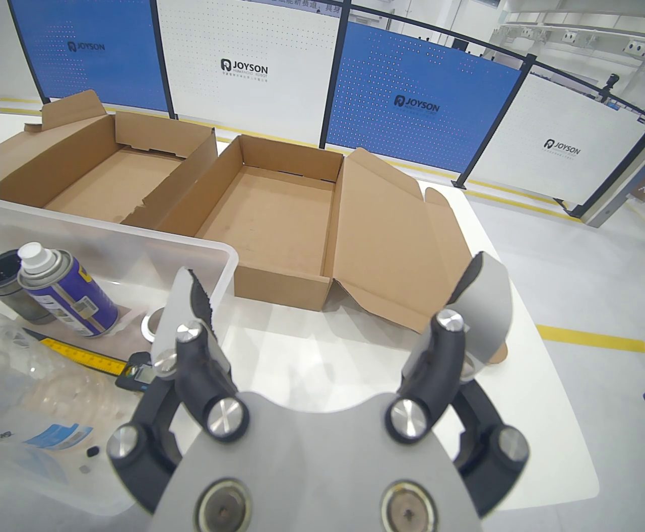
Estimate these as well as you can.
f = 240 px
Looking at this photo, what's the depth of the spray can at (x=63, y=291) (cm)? 19 centimeters
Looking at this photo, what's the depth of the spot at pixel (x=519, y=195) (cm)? 247 centimeters
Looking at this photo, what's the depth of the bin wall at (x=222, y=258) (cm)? 24 centimeters
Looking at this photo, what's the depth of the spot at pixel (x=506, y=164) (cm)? 224 centimeters
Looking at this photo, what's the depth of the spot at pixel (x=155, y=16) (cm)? 172 centimeters
